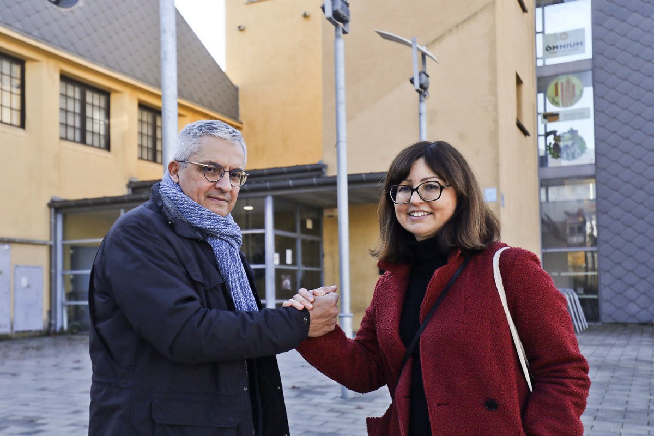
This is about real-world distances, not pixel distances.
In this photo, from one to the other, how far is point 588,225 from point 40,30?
48.5 ft

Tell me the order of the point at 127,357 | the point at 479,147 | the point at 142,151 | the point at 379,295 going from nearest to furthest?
1. the point at 127,357
2. the point at 379,295
3. the point at 479,147
4. the point at 142,151

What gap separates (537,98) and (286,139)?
299 inches

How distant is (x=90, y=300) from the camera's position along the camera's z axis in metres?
2.27

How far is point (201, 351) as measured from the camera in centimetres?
208

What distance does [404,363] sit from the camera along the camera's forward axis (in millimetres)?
2301

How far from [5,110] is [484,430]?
642 inches

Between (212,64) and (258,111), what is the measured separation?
2.10 metres

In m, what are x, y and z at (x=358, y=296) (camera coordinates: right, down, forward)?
(0.74, 1.82, 15.66)

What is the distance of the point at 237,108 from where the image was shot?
2220cm

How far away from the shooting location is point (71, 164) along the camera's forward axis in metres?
17.4

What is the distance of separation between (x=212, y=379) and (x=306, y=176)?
1360 centimetres

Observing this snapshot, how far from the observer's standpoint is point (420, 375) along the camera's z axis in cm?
225

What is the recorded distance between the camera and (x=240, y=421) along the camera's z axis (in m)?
2.19

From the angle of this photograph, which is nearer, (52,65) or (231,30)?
(52,65)

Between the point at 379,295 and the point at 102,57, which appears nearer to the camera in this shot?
the point at 379,295

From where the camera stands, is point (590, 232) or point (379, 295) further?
point (590, 232)

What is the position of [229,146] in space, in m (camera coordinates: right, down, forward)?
(-0.36, -0.26, 2.45)

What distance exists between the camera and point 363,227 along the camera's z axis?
15.7 meters

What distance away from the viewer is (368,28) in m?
15.4

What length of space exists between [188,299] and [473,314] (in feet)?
2.98

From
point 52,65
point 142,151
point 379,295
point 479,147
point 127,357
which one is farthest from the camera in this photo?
point 142,151

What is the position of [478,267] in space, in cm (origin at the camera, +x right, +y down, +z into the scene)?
(50, 16, 223)
